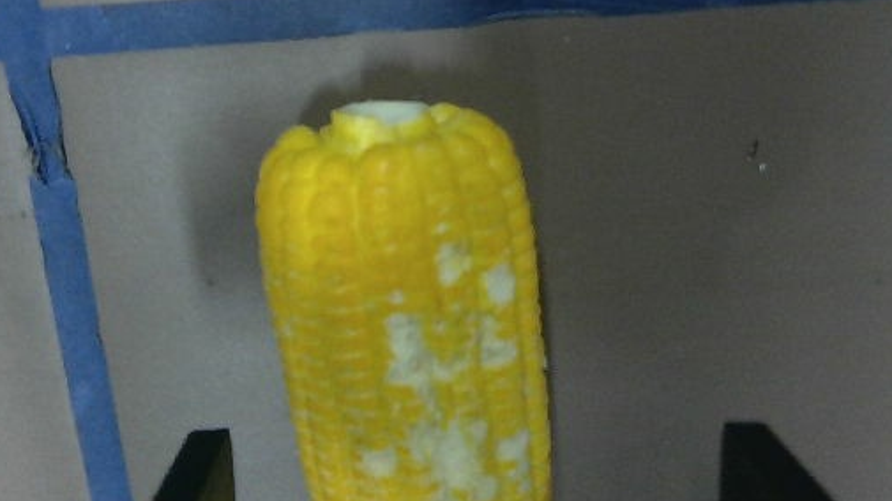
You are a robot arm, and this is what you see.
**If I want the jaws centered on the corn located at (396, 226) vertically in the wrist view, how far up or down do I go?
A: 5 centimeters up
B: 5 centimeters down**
A

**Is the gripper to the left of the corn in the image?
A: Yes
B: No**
B

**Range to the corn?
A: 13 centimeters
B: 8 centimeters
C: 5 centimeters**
A

